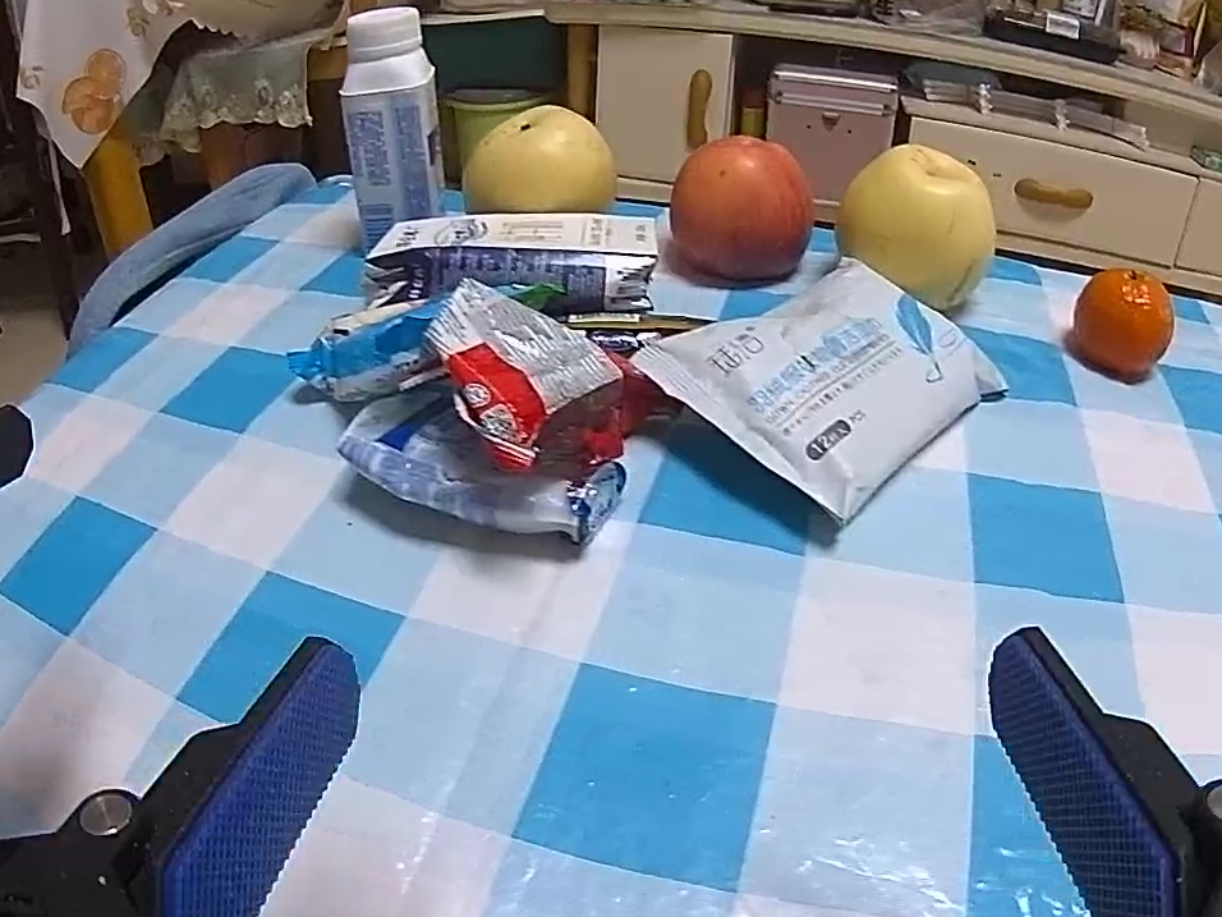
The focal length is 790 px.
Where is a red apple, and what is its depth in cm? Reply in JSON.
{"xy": [743, 207], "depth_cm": 36.0}
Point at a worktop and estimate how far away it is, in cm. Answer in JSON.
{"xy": [804, 665], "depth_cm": 21.2}
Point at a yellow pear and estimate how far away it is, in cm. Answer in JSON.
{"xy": [538, 160], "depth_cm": 36.6}
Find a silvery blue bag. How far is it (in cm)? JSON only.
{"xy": [472, 480], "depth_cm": 23.1}
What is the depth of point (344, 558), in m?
0.24
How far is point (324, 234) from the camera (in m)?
0.44
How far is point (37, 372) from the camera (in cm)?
109.1
